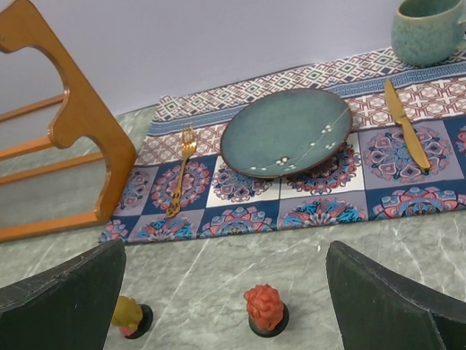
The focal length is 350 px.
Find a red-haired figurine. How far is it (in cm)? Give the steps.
Pixel: (267, 311)
Edges: (249, 313), (286, 307)
Span in pixels = √((286 - 249)² + (313 - 307)²) = 37 px
Real span ≈ 4.0 cm
Distance from the camera = focal length · real span / span in pixels = 350 · 4.0 / 37 = 37.8 cm
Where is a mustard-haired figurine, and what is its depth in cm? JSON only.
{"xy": [133, 319], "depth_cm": 42.7}
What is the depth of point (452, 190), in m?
0.419
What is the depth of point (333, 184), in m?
0.489
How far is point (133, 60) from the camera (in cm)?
76.1
